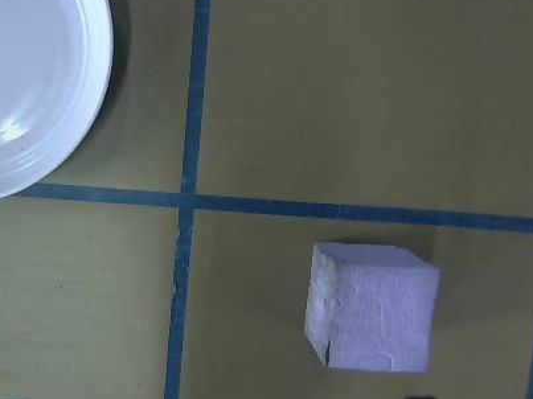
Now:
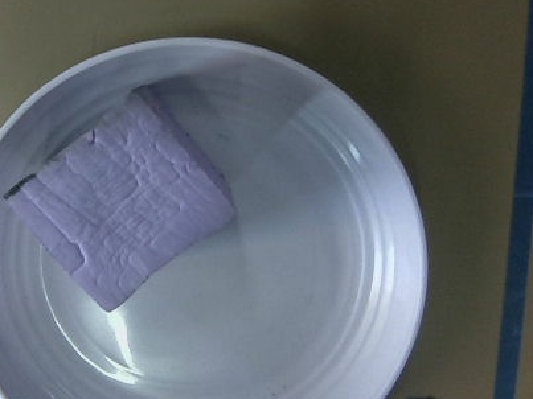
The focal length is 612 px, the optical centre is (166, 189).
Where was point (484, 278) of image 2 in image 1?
[174, 69]
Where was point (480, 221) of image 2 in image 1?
[171, 26]
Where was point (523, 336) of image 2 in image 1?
[202, 116]
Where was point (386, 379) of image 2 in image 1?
[86, 124]
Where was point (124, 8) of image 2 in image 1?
out of view
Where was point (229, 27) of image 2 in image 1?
out of view
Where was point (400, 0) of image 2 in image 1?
out of view
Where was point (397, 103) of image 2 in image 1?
out of view
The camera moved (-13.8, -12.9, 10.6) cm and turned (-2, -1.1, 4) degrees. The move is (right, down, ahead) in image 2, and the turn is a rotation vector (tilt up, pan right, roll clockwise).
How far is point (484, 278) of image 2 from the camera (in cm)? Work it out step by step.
In image 1: (174, 69)
Lens distortion: small
Corrected for the turn = (174, 69) rotated by (2, 1.1, -4) degrees = (177, 46)
Parallax in x = 177 - 484 = -307 px
Pixels from centre = 177 - 166 = 11 px
Depth = (focal length * move right - pixels from centre * move ahead) / parallax = (612 * (-13.8) - 11 * 10.6) / (-307) = (-8445.6 - 116.6) / (-307) = -8562.2 / (-307) = 27.9 cm
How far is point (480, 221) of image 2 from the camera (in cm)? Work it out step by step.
In image 1: (171, 26)
Lens distortion: small
Corrected for the turn = (171, 26) rotated by (2, 1.1, -4) degrees = (171, 3)
Parallax in x = 171 - 480 = -309 px
Pixels from centre = 171 - 166 = 5 px
Depth = (focal length * move right - pixels from centre * move ahead) / parallax = (612 * (-13.8) - 5 * 10.6) / (-309) = (-8445.6 - 53) / (-309) = -8498.6 / (-309) = 27.5 cm
